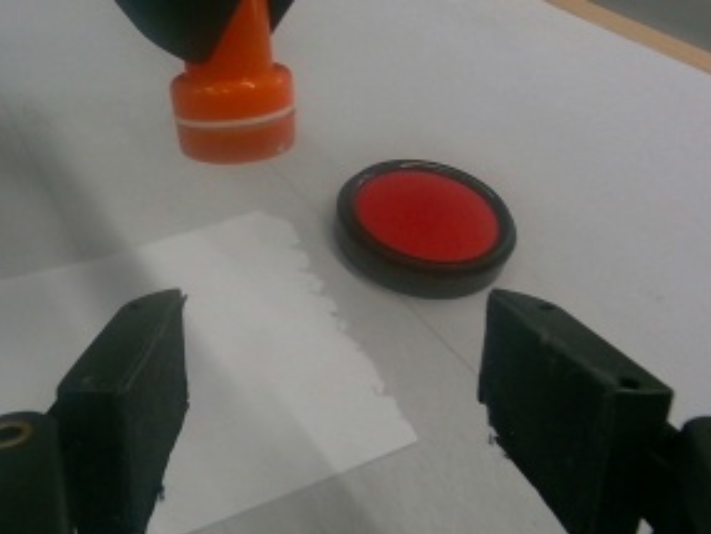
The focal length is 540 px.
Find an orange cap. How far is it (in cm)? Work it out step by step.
Position in the image: (233, 93)
Edge pixels: (174, 90), (290, 75)
Span in the image = √((290 − 174)² + (90 − 75)²) = 117 px
Actual span ≈ 2.2 cm
Distance = focal length × actual span / span in the image = 540 × 2.2 / 117 = 10.2 cm
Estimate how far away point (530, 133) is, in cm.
27.7
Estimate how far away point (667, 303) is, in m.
0.201
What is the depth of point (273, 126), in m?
0.101
